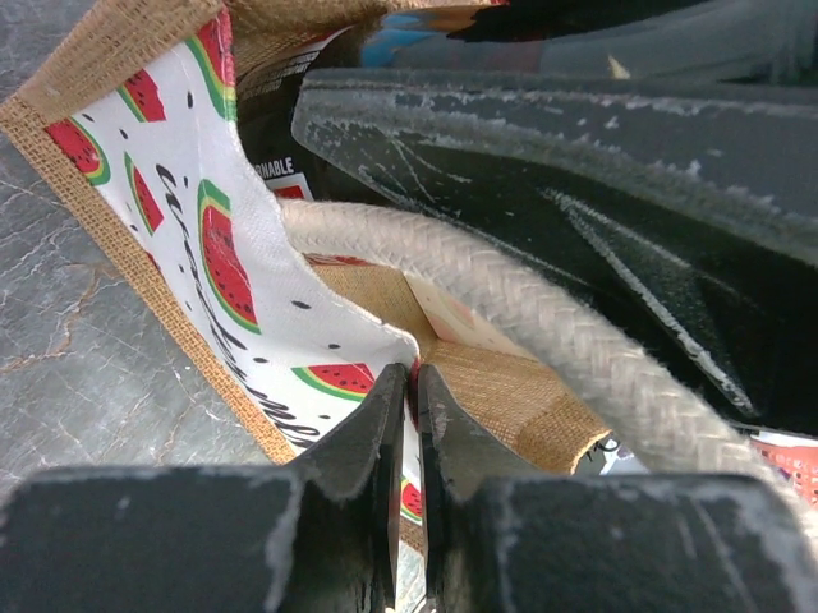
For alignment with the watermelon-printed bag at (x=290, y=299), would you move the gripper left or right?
Compared with the jaws, the watermelon-printed bag at (x=290, y=299) is off to the left.
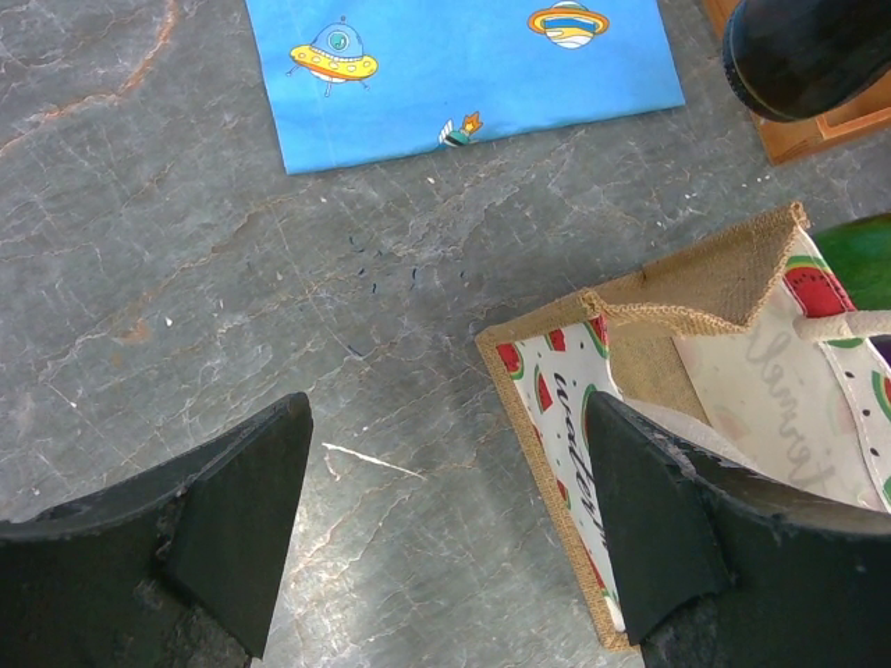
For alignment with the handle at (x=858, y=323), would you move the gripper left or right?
Compared with the jaws, the handle at (x=858, y=323) is off to the right.
